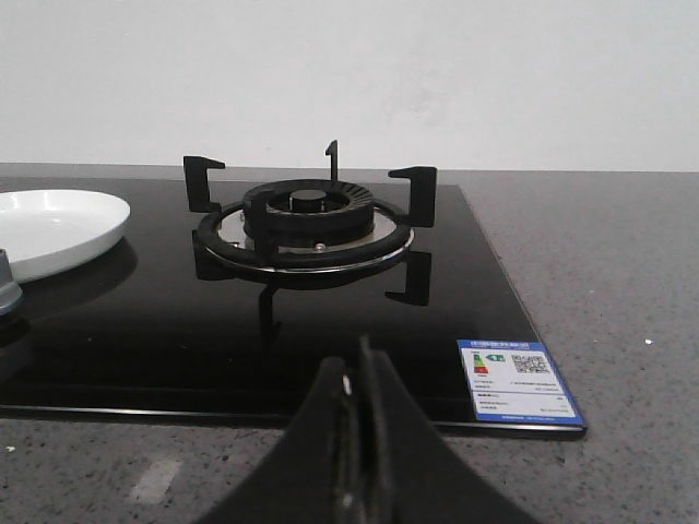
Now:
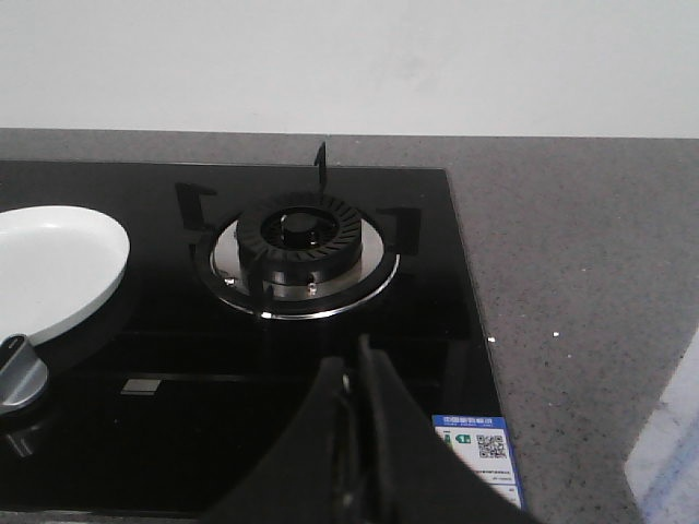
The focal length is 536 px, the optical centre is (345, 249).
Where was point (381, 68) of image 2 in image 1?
[392, 101]
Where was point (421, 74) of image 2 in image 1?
[431, 108]
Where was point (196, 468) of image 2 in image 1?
[177, 379]
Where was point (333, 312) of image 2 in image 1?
[343, 268]
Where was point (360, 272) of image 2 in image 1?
[373, 238]
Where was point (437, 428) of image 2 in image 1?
[464, 350]
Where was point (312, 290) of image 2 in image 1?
[322, 250]
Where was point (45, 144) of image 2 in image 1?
[60, 169]
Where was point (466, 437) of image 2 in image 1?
[499, 356]
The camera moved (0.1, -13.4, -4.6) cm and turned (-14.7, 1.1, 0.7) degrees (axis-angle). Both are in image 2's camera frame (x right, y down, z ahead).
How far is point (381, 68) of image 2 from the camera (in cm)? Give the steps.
In image 1: (392, 101)
Lens distortion: small
With the camera's turn undone = (392, 101) rotated by (14.7, -1.1, -0.7) degrees = (383, -62)
Shift in y = -62 − 68 = -130 px
Pixels from centre = -62 − 249 = -311 px
Depth = (focal length × move down − pixels from centre × move ahead) / shift = (536 × (-13.4) − (-311) × (-4.6)) / (-130) = (-7182.4 − 1430.6) / (-130) = -8613 / (-130) = 66.3 cm
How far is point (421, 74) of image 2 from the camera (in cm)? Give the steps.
In image 1: (431, 108)
Lens distortion: small
With the camera's turn undone = (431, 108) rotated by (14.7, -1.1, -0.7) degrees = (427, -54)
Shift in y = -54 − 74 = -128 px
Pixels from centre = -54 − 249 = -303 px
Depth = (focal length × move down − pixels from centre × move ahead) / shift = (536 × (-13.4) − (-303) × (-4.6)) / (-128) = (-7182.4 − 1393.8) / (-128) = -8576.2 / (-128) = 67.0 cm
